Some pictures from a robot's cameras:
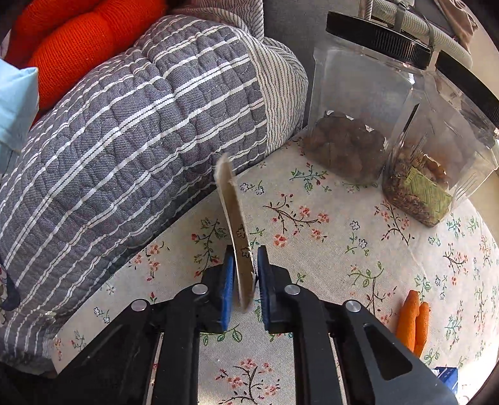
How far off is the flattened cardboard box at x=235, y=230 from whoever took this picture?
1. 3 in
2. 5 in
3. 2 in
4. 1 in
2
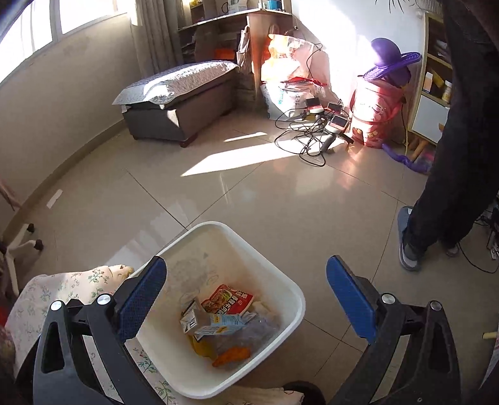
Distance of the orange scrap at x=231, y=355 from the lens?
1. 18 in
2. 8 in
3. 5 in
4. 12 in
4
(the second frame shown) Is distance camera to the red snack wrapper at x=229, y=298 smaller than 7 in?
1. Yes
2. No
2
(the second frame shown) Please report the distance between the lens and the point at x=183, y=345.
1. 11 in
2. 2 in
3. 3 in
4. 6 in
1
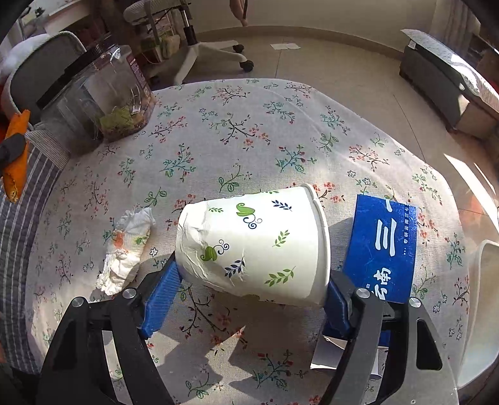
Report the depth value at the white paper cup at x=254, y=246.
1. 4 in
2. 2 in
1
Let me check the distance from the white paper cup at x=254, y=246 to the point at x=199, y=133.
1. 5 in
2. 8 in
2
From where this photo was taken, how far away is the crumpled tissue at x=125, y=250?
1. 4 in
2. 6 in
2
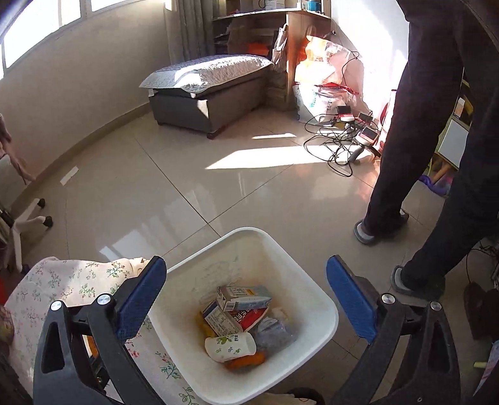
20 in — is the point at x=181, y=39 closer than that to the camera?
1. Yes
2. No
2
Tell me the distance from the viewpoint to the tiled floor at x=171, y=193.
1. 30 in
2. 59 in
1
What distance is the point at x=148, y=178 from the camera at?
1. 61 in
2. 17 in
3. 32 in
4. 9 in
3
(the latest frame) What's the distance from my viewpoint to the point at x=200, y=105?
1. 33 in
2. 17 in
1
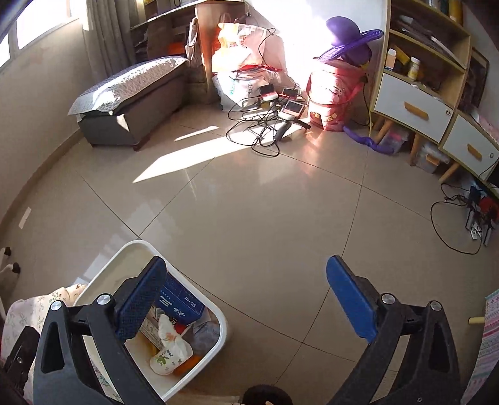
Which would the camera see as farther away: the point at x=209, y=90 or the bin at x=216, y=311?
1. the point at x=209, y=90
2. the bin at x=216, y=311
1
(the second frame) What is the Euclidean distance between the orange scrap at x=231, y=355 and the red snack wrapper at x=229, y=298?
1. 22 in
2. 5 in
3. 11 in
2
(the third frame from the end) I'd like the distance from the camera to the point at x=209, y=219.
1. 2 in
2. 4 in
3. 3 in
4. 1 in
2
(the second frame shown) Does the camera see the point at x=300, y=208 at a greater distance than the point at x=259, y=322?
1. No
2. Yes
2
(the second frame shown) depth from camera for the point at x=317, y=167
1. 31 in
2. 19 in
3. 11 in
1
